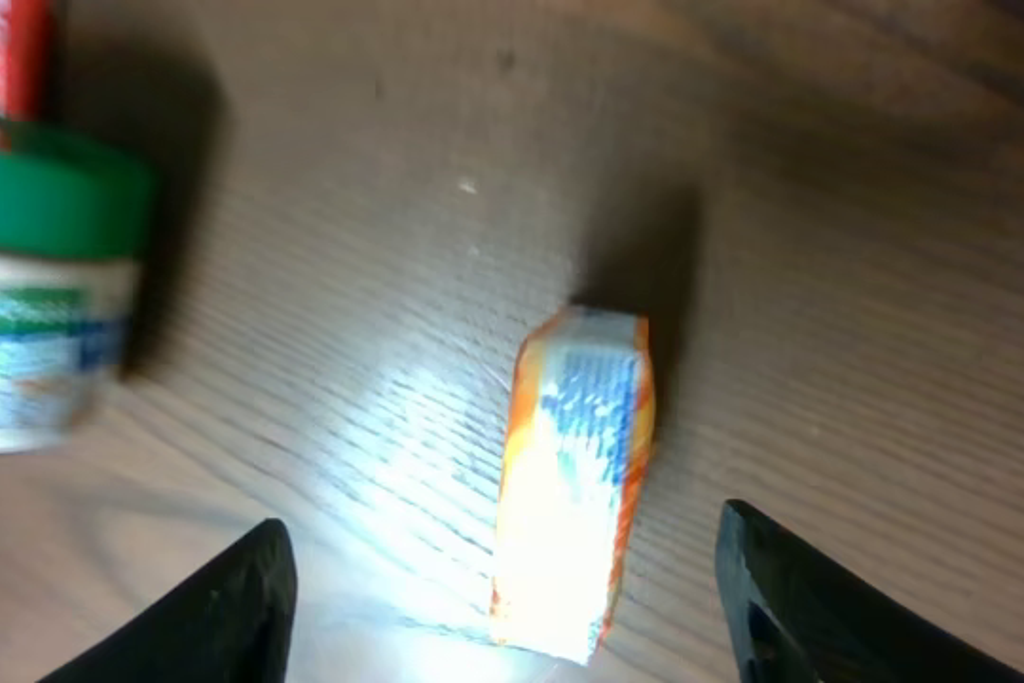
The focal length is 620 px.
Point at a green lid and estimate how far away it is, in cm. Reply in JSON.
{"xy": [14, 188], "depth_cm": 14.5}
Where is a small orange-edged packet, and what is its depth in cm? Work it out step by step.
Location: (579, 437)
Edge pixels: (503, 474), (638, 492)
Span in pixels = √((638 - 503)² + (492 - 474)²) = 136 px
Actual span ≈ 3.0 cm
Depth = focal length × actual span / span in pixels = 620 × 3.0 / 136 = 13.7 cm
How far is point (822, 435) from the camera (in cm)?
16.6
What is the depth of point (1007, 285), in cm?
15.0
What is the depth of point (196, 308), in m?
0.203
